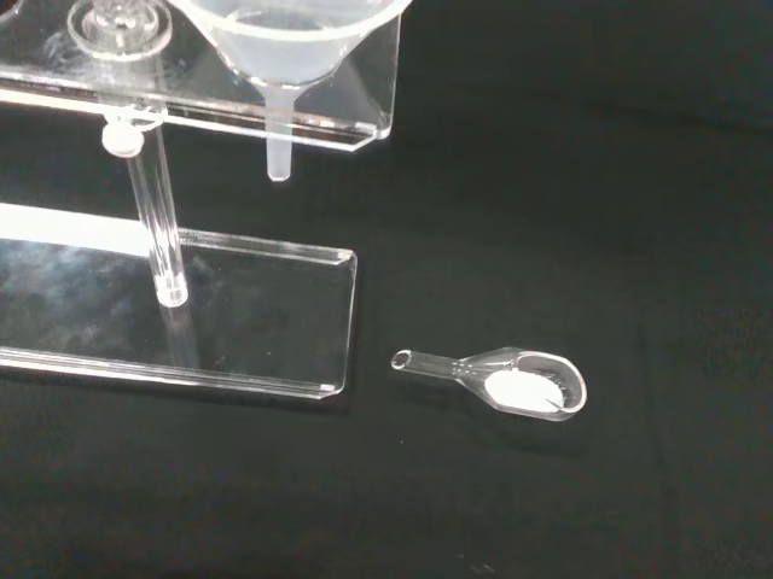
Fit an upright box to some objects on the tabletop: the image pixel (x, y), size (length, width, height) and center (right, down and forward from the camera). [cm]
1. glass weighing scoop: [510, 380]; [10.5, 3.1, 1.9]; [5.7, 4.8, 40.6] cm

